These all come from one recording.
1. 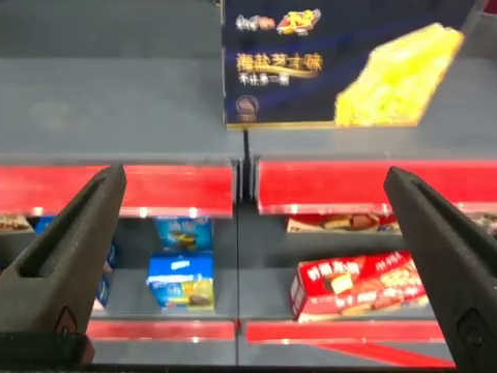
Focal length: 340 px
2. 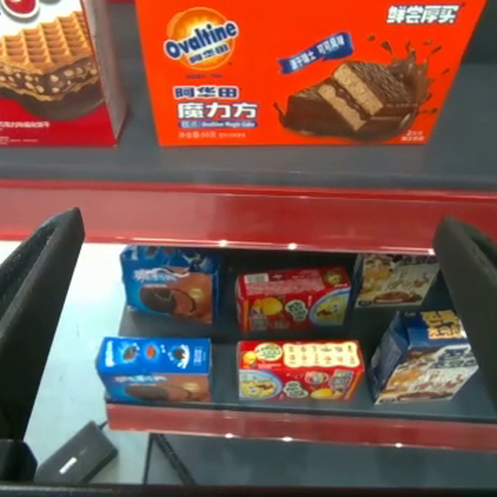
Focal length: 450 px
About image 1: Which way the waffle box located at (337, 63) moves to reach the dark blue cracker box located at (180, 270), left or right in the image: left.
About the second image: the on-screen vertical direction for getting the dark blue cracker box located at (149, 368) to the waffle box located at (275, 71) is up
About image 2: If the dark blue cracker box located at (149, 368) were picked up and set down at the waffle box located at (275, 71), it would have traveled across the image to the right.
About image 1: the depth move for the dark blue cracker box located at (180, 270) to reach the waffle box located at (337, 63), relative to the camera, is closer
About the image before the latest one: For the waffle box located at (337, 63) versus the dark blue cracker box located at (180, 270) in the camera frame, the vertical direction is up.
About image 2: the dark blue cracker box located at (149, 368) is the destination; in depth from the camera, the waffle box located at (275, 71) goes farther
